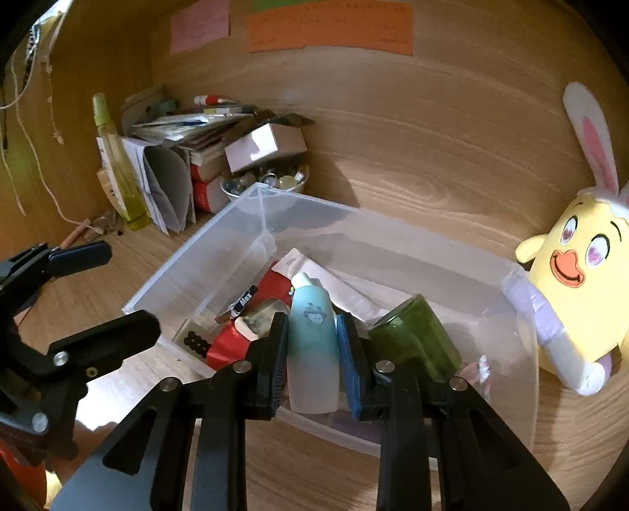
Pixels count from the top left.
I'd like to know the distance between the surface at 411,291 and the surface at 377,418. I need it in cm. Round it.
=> It comes to 17 cm.
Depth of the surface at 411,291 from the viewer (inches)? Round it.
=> Approximately 9 in.
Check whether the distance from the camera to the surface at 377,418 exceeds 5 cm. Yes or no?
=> yes
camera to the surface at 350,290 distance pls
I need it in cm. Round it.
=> Somewhere near 22 cm.
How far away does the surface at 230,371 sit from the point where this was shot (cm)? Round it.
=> Its depth is about 7 cm.
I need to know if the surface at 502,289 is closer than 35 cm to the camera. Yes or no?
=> yes
